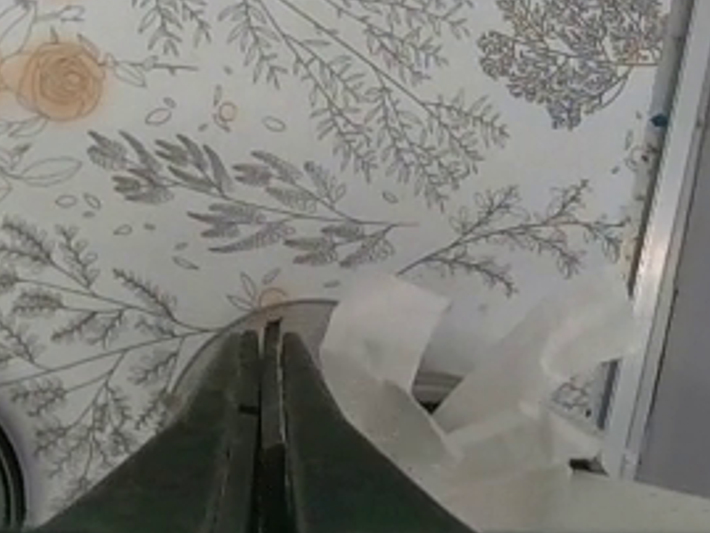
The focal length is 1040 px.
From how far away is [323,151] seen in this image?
358 millimetres

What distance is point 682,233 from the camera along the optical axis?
0.413 m

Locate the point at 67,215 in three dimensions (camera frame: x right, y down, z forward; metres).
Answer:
(-0.098, -0.017, 0.345)

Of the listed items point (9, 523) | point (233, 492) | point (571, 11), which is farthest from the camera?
point (571, 11)

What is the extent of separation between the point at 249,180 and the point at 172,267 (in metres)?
0.040

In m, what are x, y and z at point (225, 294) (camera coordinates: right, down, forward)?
(-0.045, 0.009, 0.356)

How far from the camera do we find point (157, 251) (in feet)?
1.152

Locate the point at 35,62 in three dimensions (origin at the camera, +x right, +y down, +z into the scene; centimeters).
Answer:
(-10.7, -6.9, 33.9)

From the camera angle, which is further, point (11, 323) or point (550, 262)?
point (550, 262)

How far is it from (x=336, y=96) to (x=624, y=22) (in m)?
0.107

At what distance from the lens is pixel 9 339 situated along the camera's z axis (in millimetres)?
345

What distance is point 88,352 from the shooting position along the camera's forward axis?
1.147ft

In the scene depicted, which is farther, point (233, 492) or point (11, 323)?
point (11, 323)

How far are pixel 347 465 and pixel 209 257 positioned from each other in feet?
0.864

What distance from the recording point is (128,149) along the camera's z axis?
347mm

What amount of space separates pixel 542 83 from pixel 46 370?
0.654ft

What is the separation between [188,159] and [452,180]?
0.303 ft

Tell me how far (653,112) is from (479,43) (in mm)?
82

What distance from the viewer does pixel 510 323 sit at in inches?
14.75

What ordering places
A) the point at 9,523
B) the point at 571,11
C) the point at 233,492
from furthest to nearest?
the point at 571,11 → the point at 9,523 → the point at 233,492

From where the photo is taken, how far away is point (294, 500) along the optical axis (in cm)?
8.8

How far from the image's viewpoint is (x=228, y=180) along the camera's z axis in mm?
353
